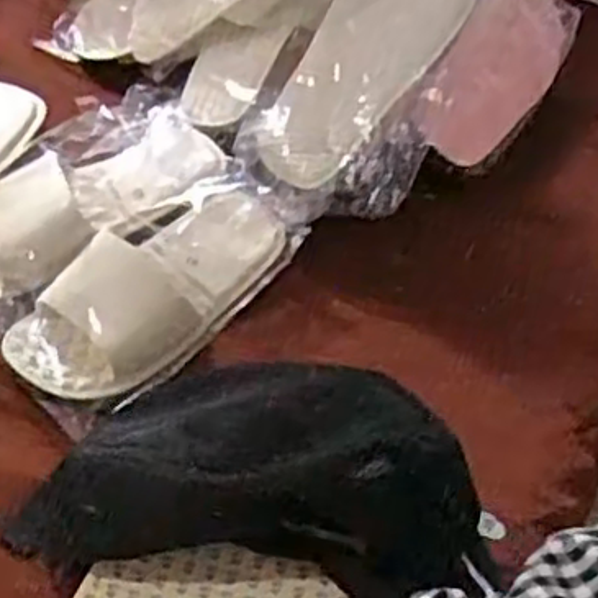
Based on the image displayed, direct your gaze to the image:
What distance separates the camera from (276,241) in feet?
2.568

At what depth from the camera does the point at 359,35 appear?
81.5 cm

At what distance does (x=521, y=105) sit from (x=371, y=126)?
0.176 metres

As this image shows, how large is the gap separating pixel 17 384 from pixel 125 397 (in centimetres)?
7.8

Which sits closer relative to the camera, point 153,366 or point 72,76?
point 153,366

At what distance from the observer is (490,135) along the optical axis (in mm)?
879

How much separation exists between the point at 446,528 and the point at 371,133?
0.318 metres

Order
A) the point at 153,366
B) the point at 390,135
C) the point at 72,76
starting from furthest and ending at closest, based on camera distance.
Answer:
the point at 72,76 → the point at 390,135 → the point at 153,366

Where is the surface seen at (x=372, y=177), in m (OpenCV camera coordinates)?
(0.057, -0.095, 0.795)

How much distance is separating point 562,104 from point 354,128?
0.251 m

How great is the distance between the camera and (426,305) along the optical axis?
2.638 feet

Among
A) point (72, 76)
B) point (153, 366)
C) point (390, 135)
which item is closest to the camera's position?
point (153, 366)

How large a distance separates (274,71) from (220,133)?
0.070 metres

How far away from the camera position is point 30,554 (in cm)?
61.8

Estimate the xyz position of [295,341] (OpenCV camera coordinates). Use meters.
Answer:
(-0.003, 0.032, 0.766)

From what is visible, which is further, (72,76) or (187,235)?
(72,76)

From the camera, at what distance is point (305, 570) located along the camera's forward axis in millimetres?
628

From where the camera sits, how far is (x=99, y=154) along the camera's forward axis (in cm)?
81.8

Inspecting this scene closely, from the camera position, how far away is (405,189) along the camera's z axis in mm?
812

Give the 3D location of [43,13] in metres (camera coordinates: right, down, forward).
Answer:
(-0.262, -0.292, 1.017)

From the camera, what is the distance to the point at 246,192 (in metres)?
0.792

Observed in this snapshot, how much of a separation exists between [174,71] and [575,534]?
61.4 centimetres
